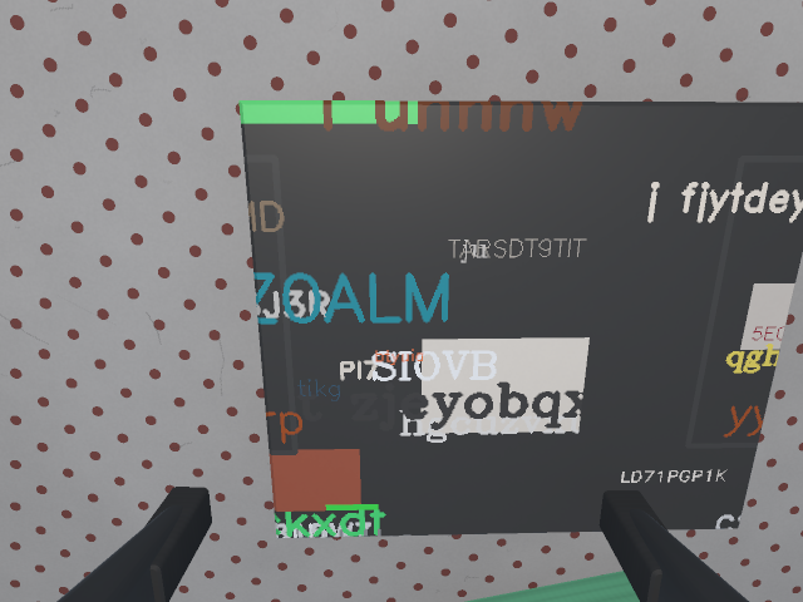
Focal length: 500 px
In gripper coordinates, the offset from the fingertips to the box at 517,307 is 23 mm right, 43 mm up and 7 mm forward.
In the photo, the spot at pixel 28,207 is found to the left of the gripper.
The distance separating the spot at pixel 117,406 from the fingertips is 83 mm.
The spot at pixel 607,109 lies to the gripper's right.
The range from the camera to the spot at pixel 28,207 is 118 mm.
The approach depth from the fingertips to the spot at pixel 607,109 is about 6 mm.
